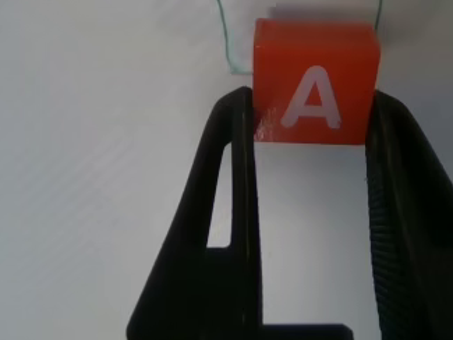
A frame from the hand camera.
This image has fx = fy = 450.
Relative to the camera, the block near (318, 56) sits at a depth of 108 millimetres.
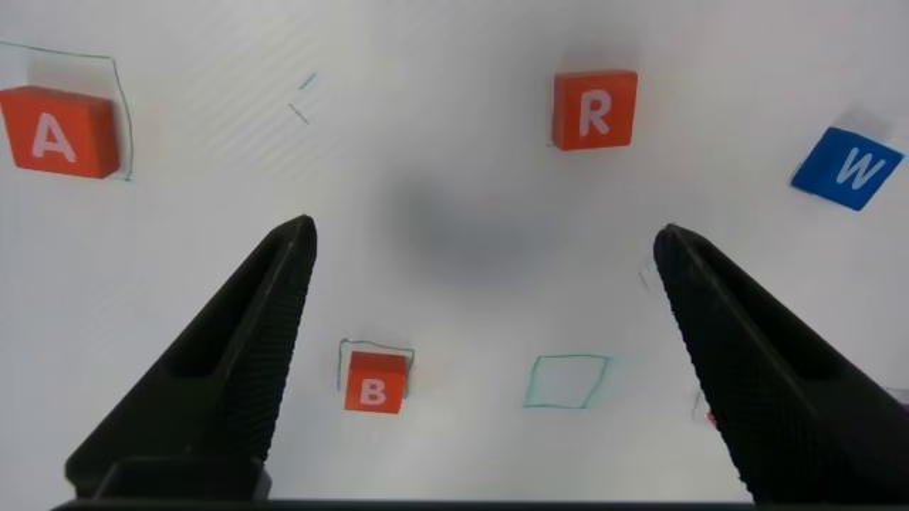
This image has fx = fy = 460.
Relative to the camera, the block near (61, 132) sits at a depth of 172 millimetres.
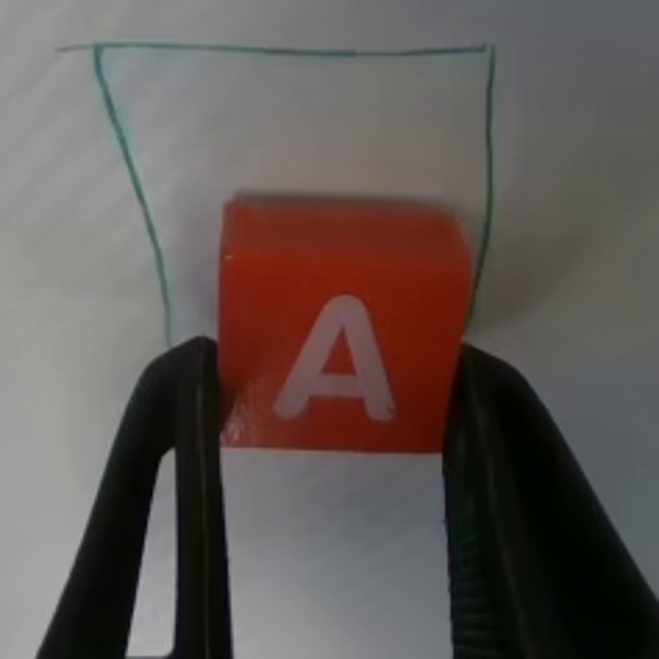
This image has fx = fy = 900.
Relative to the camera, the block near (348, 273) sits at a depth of 107 millimetres.
